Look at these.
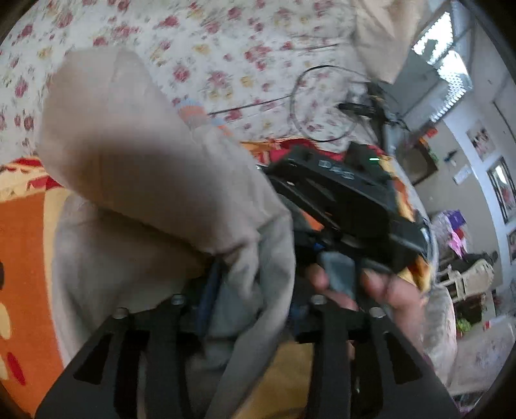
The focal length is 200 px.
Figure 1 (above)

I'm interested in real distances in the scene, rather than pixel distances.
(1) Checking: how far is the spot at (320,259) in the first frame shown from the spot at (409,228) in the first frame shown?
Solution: About 0.073 m
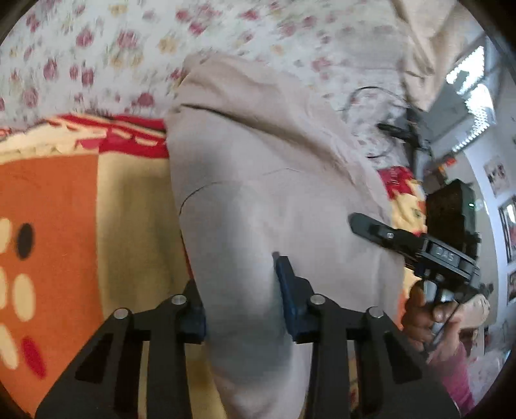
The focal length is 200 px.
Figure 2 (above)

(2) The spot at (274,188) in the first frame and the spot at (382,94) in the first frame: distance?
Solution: About 0.599 m
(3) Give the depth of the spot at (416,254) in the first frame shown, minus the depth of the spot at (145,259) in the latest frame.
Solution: -0.051 m
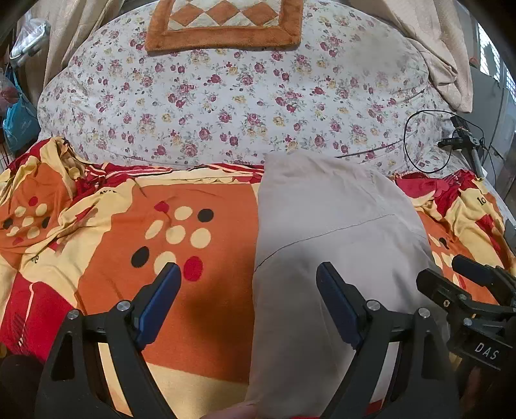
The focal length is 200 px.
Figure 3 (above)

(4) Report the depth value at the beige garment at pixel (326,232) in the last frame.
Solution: About 0.181 m
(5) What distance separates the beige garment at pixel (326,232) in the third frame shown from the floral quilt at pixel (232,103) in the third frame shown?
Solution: About 0.363 m
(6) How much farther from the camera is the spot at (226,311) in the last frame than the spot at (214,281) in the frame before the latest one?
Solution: 0.091 m
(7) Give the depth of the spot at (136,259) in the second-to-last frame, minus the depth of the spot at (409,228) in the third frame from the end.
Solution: 0.037 m
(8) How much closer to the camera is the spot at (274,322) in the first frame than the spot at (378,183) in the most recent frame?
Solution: 0.156 m
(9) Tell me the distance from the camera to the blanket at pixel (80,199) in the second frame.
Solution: About 0.138 m
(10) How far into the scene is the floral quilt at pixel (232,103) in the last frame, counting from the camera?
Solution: About 0.403 m
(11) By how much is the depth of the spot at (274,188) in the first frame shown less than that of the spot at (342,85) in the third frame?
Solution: 0.272 m
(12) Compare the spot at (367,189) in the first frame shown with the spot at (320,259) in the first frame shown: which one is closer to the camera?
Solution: The spot at (367,189) in the first frame shown
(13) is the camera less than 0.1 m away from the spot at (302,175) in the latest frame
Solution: No
